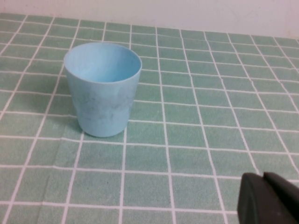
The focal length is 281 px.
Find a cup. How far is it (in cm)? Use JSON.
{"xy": [103, 88], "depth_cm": 27.0}
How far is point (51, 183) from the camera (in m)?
0.28
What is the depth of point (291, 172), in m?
0.33
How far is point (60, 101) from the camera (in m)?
0.38
